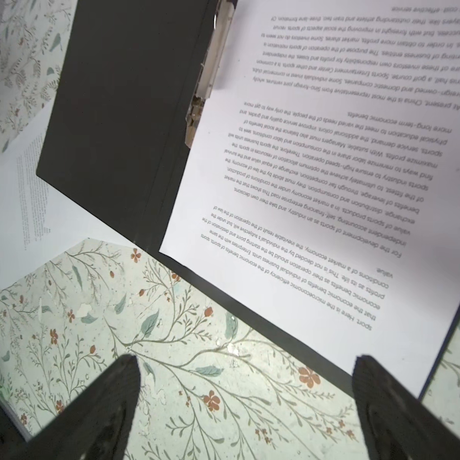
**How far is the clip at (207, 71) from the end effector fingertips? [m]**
0.202m

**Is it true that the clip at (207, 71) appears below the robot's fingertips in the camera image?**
no

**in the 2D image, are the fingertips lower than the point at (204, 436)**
no

